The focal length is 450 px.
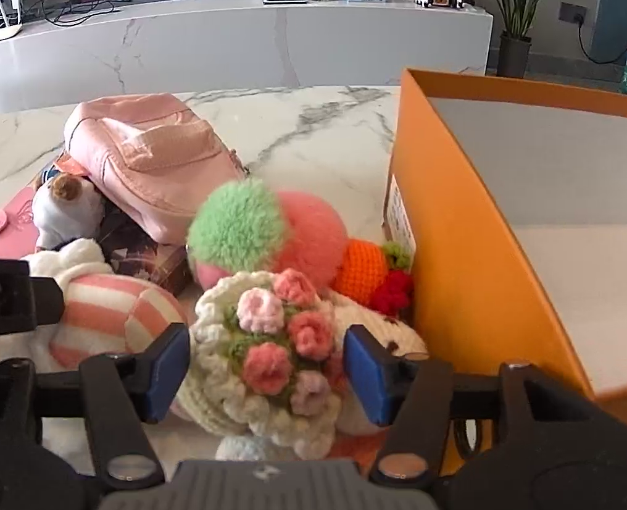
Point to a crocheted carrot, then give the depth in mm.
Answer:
(363, 265), 241 mm

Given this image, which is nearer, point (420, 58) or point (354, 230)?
point (354, 230)

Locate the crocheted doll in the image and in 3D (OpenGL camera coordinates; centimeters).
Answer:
(270, 351), at (-1.4, -3.2, -15.1)

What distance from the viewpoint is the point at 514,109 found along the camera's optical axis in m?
0.263

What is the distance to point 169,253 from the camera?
10.14 inches

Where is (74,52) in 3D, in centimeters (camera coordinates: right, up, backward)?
(-78.7, 67.1, -128.5)

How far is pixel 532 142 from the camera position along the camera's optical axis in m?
0.277

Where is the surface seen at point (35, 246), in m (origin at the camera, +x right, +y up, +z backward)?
(-0.181, 0.003, -0.264)

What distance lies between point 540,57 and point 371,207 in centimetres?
202.5

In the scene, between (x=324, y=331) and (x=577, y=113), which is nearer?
(x=324, y=331)

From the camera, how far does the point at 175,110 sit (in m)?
0.299

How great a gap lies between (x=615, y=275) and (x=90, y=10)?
5.741ft

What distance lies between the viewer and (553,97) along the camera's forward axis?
258 mm

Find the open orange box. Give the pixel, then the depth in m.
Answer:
(474, 278), 0.163 m

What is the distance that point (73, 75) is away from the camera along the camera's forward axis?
4.377 feet

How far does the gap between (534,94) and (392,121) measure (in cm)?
21.2

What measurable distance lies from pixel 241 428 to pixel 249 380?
25 mm

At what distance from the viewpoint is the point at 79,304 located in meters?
0.176

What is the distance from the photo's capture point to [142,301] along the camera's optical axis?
6.98 inches
